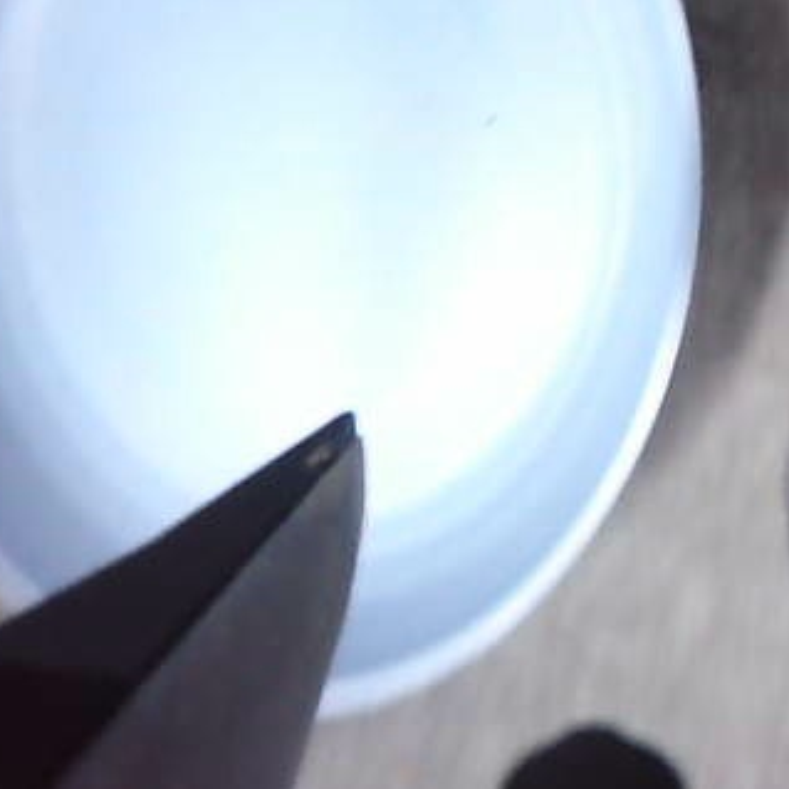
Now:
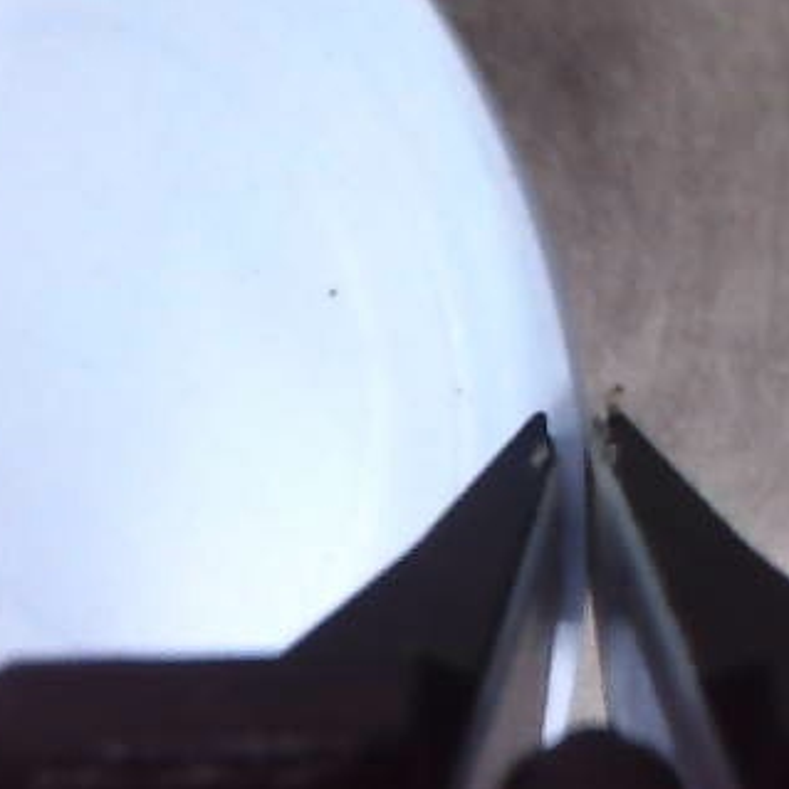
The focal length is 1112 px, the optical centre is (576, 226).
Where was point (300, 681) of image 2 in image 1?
on the gripper
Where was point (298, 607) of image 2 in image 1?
hidden
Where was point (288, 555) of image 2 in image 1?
hidden
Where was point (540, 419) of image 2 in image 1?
on the gripper
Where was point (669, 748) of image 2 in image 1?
on the gripper
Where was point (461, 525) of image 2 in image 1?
on the gripper
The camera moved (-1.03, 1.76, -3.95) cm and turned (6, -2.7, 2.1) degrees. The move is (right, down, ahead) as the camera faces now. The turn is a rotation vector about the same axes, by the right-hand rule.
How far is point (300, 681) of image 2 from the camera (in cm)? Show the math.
In image 1: it moves with the camera, so can't triangulate
Depth by eye: about 5.7 cm
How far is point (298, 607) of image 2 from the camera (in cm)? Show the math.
In image 1: hidden, so can't triangulate
Depth by eye: about 17.6 cm
